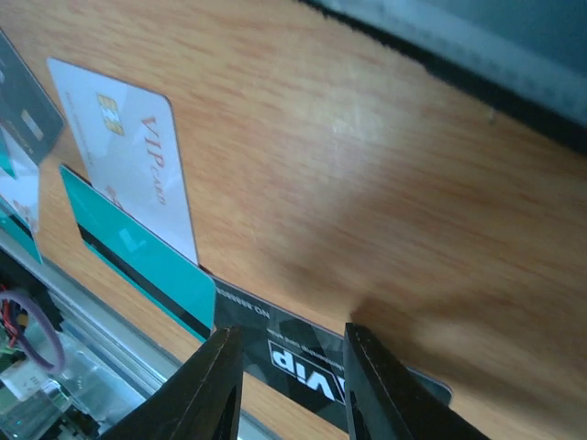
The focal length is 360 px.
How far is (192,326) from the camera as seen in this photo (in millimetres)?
157

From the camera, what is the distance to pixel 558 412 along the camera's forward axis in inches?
2.83

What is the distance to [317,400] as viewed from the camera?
0.128 meters

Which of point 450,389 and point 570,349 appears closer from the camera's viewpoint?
point 570,349

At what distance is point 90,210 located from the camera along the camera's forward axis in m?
0.152

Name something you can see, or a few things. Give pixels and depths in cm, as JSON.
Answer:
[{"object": "black VIP card", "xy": [295, 360], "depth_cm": 12.2}]

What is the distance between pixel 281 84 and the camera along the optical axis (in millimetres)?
68

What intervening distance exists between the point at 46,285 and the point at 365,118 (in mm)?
317

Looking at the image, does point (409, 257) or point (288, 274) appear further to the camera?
point (288, 274)

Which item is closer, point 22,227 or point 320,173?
point 320,173

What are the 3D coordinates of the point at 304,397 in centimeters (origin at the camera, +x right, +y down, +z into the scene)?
(0.5, 6.7, 13.3)

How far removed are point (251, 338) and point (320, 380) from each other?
29mm

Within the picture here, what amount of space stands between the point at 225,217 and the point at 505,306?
0.069 meters

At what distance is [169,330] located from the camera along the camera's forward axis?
0.182 m

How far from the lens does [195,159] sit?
94mm

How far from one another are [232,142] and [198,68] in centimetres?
1.7

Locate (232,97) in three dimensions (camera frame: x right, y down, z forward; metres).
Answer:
(-0.012, -0.025, 0.076)

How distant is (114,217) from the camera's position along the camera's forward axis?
143mm
